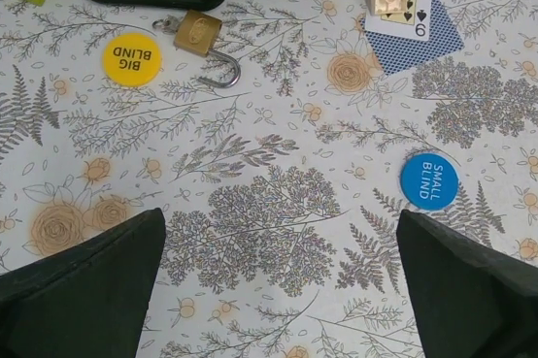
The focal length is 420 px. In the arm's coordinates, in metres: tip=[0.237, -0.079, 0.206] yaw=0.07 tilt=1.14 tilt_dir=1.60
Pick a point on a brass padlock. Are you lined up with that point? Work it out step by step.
Brass padlock: pixel (194, 29)
Spot straight below the gripper: (261, 255)
Gap right in the picture ≈ -0.064 m
Gap up in the picture ≈ 0.193 m
Picture right, in the arm's axes = (cos(yaw), sin(yaw)) = (cos(0.07), sin(0.07)) = (0.998, 0.070)
Picture up, in the arm's axes = (-sin(yaw), cos(yaw)) = (-0.070, 0.998)
Move = gap right * picture right + gap up * picture up = -0.064 * (0.998, 0.070) + 0.193 * (-0.070, 0.998) = (-0.077, 0.188) m
Goal = tip + move = (0.237, -0.079) + (-0.077, 0.188) = (0.160, 0.109) m
Length of the move = sqrt((-0.077)^2 + 0.188^2) = 0.203 m
Lined up (within 0.02 m)? 0.203 >= 0.02, so no
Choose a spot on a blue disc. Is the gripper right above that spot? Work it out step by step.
Blue disc: pixel (428, 172)
Spot straight below the gripper: (261, 255)
Gap right in the picture ≈ 0.143 m
Gap up in the picture ≈ 0.072 m
Picture right, in the arm's axes = (cos(yaw), sin(yaw)) = (cos(0.07), sin(0.07)) = (0.998, 0.070)
Picture up, in the arm's axes = (-sin(yaw), cos(yaw)) = (-0.070, 0.998)
Move = gap right * picture right + gap up * picture up = 0.143 * (0.998, 0.070) + 0.072 * (-0.070, 0.998) = (0.138, 0.082) m
Goal = tip + move = (0.237, -0.079) + (0.138, 0.082) = (0.375, 0.003) m
Length of the move = sqrt(0.138^2 + 0.082^2) = 0.161 m
Lined up (within 0.02 m)? 0.161 >= 0.02, so no
